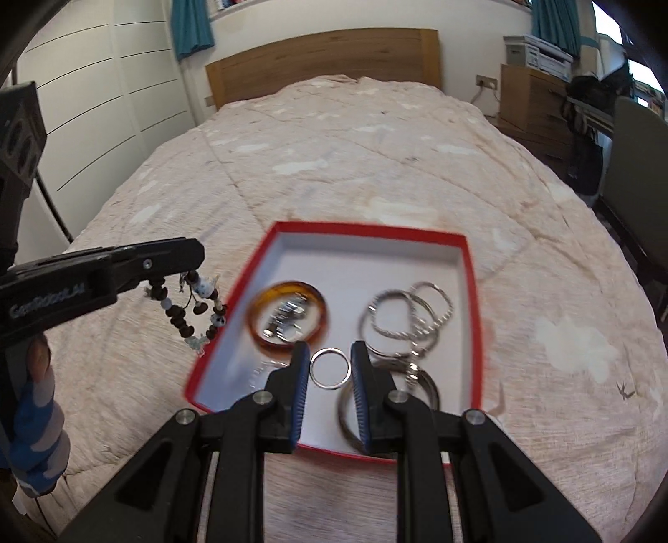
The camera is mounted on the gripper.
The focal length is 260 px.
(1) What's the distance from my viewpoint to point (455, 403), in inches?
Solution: The depth is 6.3in.
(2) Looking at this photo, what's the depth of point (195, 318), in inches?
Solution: Close to 9.4in.
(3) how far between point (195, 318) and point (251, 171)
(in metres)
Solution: It comes to 0.381m.
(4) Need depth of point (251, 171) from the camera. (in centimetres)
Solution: I'd say 49.9cm.
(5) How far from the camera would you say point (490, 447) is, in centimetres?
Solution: Roughly 5.1cm.
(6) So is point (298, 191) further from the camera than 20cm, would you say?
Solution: yes
